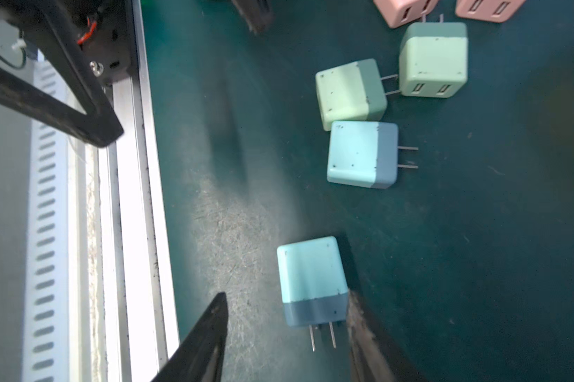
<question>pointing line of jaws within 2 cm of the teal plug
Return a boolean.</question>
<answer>False</answer>
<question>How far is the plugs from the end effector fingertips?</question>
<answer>~10.7 cm</answer>
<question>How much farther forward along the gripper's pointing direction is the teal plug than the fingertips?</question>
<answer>~4.4 cm</answer>
